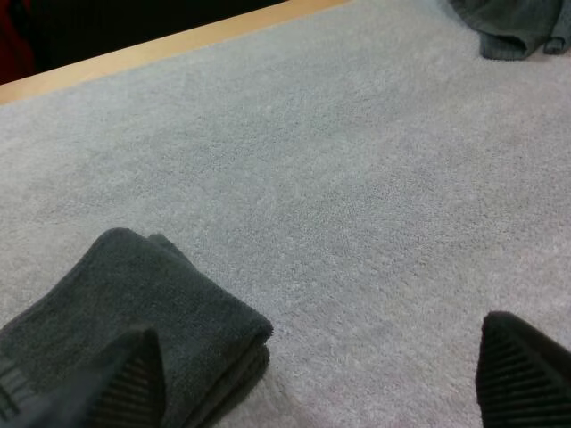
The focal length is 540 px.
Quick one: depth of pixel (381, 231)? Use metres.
0.422 meters

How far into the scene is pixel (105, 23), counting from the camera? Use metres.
1.127 meters

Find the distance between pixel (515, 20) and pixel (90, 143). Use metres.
0.457 meters

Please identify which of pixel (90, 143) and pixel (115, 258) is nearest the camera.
Pixel (115, 258)

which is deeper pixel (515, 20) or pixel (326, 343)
Pixel (515, 20)

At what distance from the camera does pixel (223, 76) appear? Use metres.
0.605 meters

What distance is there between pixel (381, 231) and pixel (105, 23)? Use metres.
0.940 meters

